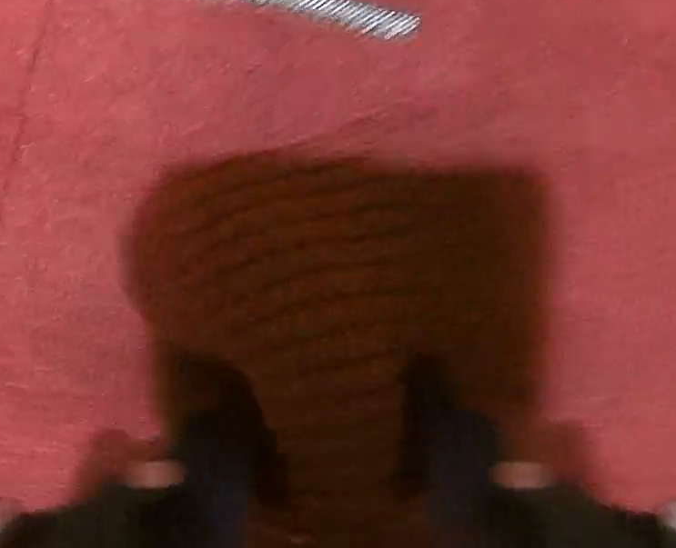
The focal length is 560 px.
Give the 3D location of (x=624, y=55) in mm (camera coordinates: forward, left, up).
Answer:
(104, -63, 47)

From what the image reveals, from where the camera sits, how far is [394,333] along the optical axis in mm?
99

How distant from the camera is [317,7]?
3.80 inches

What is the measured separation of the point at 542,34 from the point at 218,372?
0.092 meters

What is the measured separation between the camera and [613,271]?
106mm

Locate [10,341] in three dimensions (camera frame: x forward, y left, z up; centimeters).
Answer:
(8.4, 5.6, -1.2)

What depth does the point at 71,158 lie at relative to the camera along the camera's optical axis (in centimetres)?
8.8

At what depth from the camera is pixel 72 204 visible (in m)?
0.088

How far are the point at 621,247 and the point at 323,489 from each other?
0.251ft

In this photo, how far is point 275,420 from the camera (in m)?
0.096

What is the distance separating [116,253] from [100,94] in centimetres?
2.8

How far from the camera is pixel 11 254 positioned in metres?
0.084

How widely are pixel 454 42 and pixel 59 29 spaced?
0.248 feet

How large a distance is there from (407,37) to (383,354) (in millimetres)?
60

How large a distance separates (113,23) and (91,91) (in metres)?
0.014

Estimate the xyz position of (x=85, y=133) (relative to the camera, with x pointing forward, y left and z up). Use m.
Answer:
(0.088, 0.044, 0.024)

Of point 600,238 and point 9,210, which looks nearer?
point 9,210

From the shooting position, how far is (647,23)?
0.104m

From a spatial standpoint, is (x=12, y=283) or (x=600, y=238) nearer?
(x=12, y=283)

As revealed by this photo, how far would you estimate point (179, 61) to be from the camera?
0.092 meters
